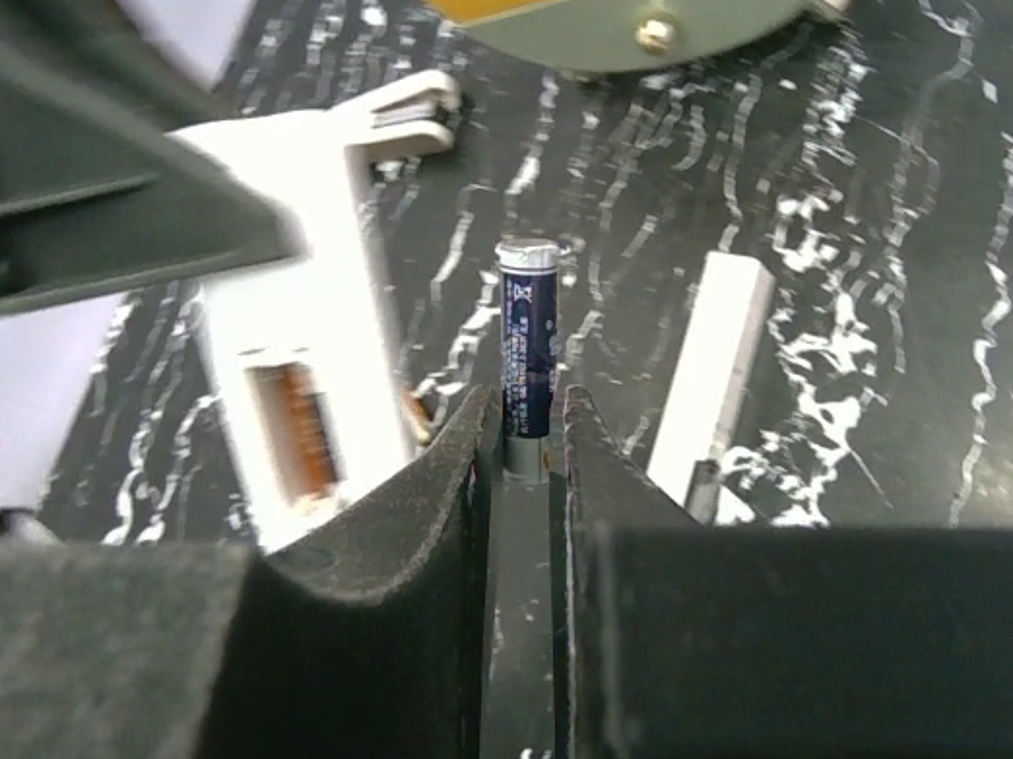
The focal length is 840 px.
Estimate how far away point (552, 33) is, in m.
0.46
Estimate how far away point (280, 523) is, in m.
0.23
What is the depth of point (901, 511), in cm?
36.1
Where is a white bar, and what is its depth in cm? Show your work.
Position in the image: (732, 292)
Edges: (676, 370), (743, 389)
Span in the image = sqrt((743 - 676)**2 + (389 - 370)**2) = 70 px
Physical span ~ 3.3 cm
Depth = focal length * physical span / span in the image = 840 * 3.3 / 70 = 39.6 cm
